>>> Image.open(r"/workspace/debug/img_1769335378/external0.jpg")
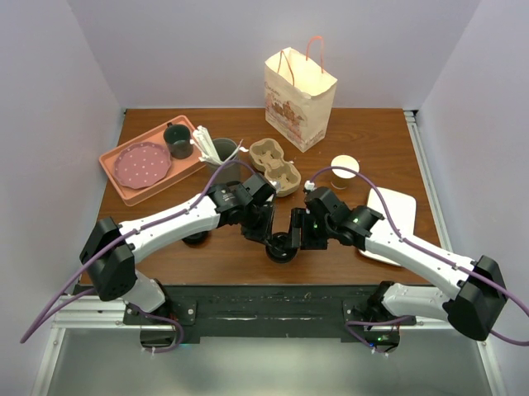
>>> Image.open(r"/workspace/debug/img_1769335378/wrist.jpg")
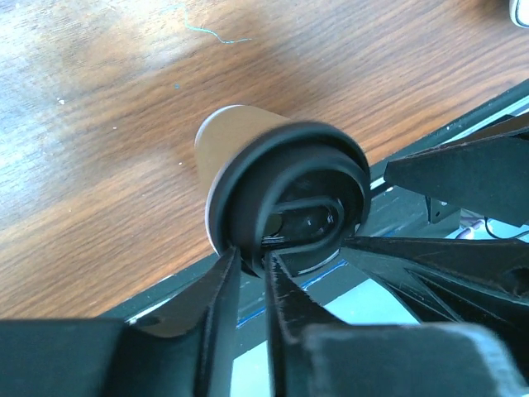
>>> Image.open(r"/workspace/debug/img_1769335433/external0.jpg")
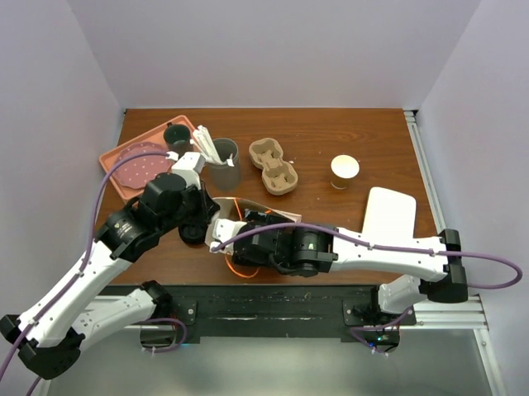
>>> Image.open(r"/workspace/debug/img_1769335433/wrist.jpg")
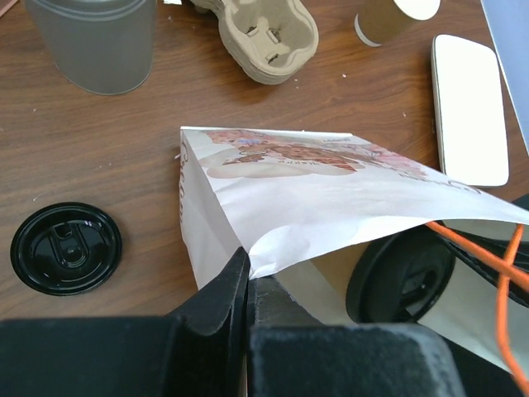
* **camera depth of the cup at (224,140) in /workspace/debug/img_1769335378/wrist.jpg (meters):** 0.17
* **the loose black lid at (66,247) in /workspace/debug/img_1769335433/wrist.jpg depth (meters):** 0.31
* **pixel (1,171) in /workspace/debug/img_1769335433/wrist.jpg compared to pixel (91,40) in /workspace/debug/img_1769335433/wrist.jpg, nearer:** pixel (91,40) in /workspace/debug/img_1769335433/wrist.jpg
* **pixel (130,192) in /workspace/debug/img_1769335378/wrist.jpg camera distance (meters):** 0.22
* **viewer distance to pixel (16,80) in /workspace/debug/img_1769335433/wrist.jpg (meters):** 0.33
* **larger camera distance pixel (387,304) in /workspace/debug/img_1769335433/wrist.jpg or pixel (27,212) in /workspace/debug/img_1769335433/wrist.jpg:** pixel (27,212) in /workspace/debug/img_1769335433/wrist.jpg
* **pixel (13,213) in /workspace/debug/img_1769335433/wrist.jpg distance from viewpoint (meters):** 0.32
